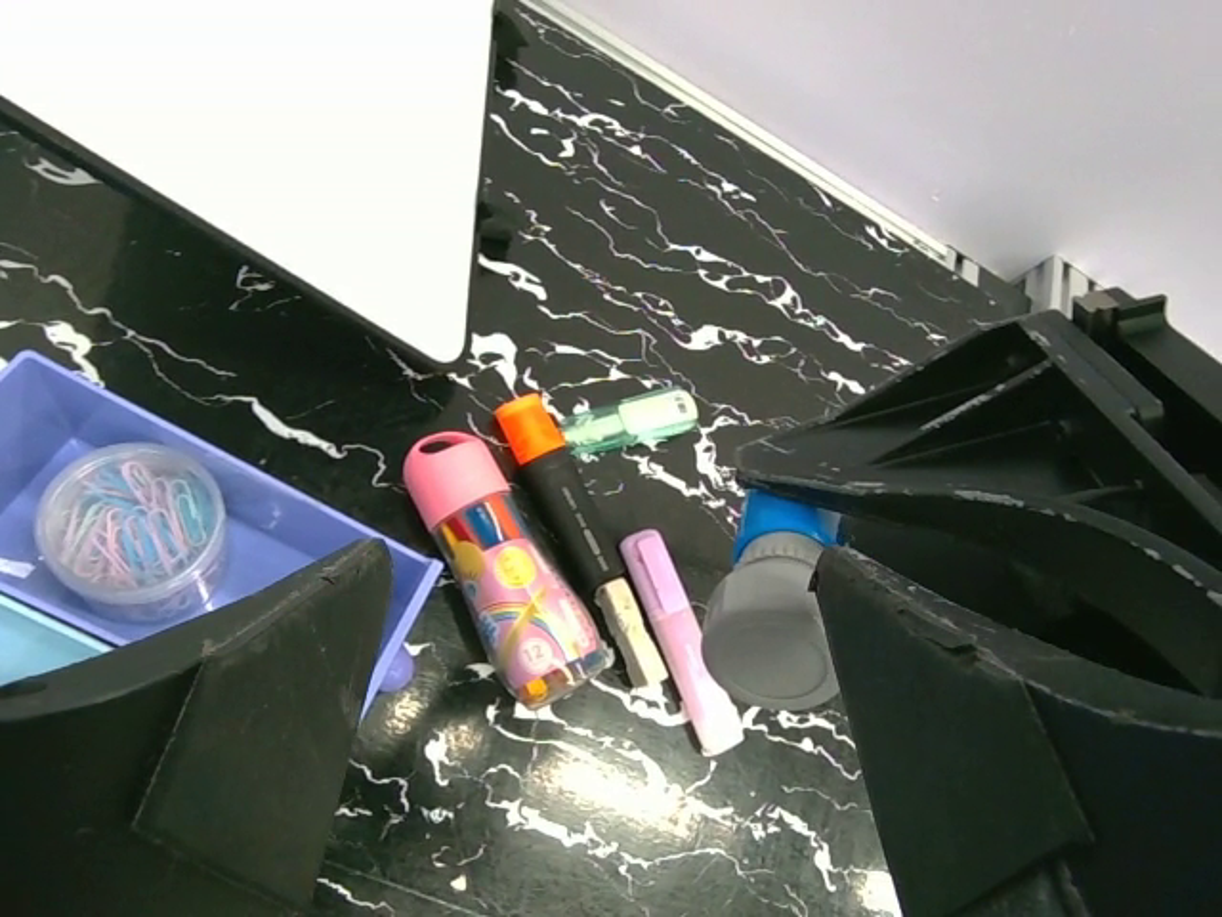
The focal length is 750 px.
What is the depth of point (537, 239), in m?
0.45
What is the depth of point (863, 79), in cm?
56.6
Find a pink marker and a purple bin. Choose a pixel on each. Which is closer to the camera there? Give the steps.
Pink marker: at (715, 717), depth ≈ 37.7 cm
Purple bin: at (58, 415), depth ≈ 28.7 cm
Comparison: 28.7 < 37.7
Closer: purple bin
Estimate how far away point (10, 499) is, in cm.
29.7
